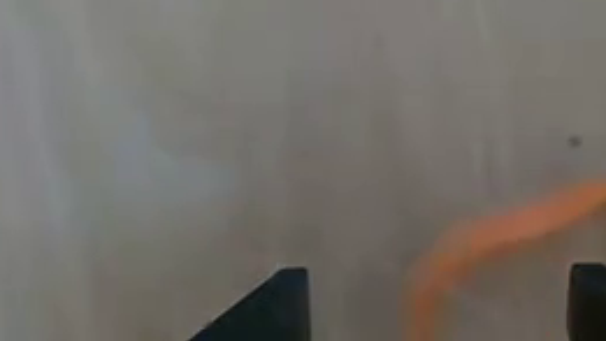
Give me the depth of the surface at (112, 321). Its depth is about 4.8 inches.
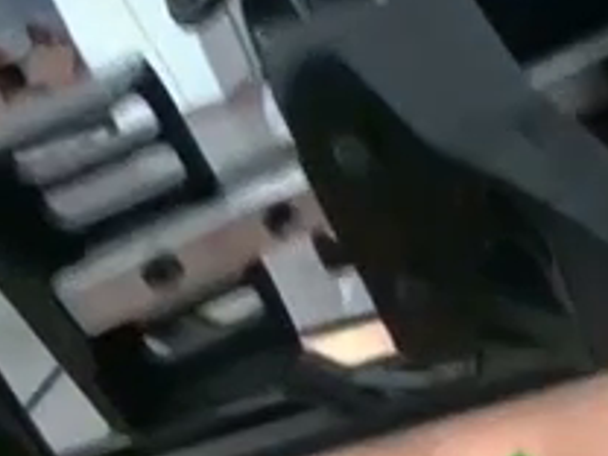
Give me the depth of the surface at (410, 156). Its depth is about 5.2 inches.
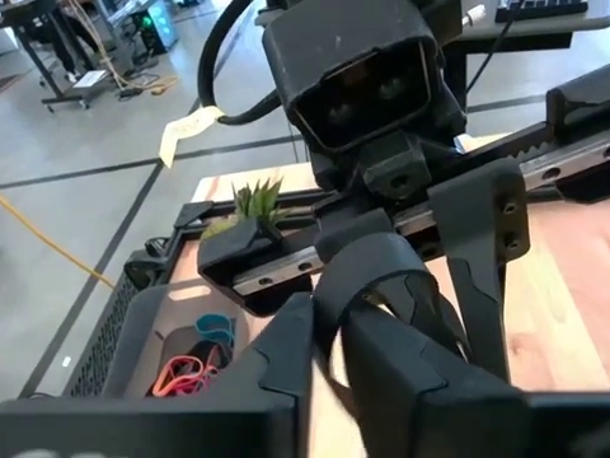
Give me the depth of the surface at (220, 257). Its depth is about 6.8 inches.
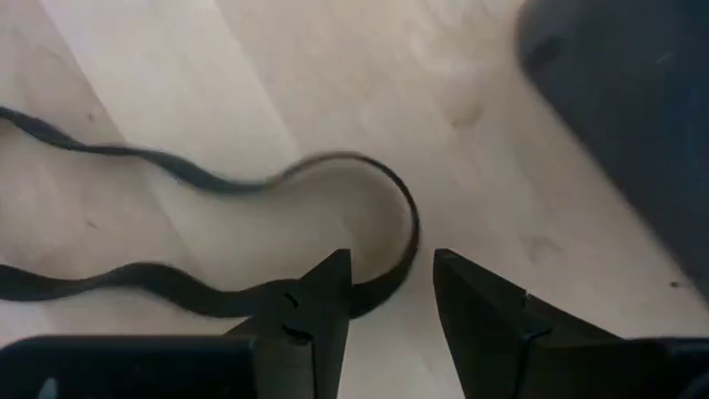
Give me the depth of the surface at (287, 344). Its depth is about 1.8 inches.
